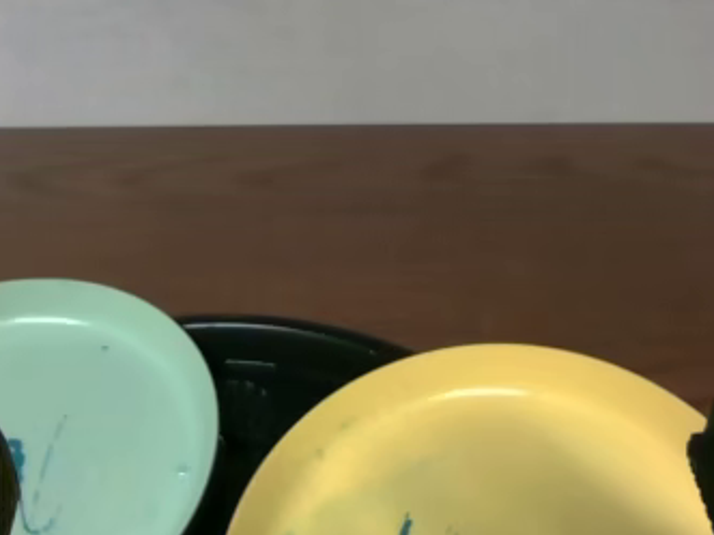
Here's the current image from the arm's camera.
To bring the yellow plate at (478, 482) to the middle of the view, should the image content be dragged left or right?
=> left
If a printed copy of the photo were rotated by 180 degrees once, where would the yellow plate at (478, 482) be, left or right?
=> left
